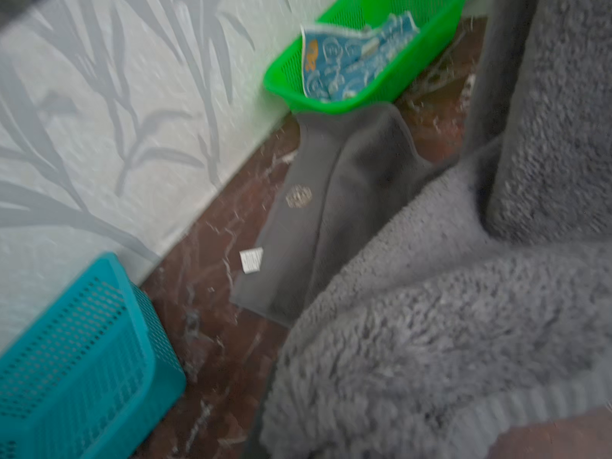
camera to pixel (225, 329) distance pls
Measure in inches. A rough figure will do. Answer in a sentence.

The distance from the camera to pixel (225, 329) is 15 inches.

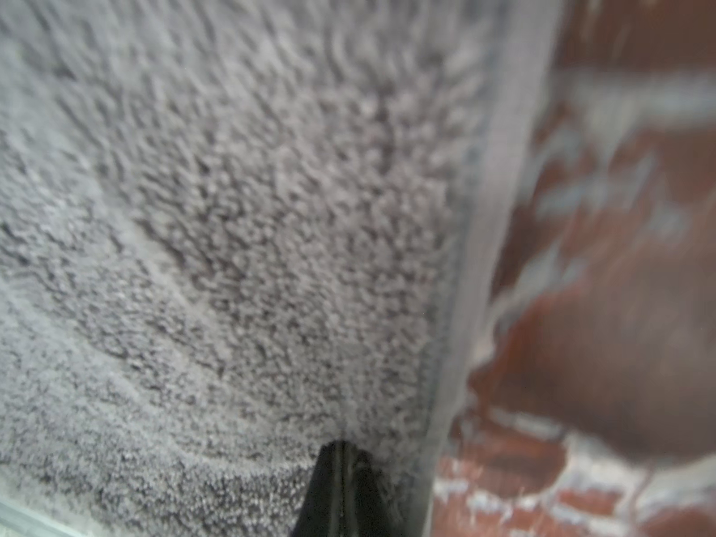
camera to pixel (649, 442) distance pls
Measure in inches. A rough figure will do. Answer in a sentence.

The distance from the camera to pixel (649, 442) is 3 inches.

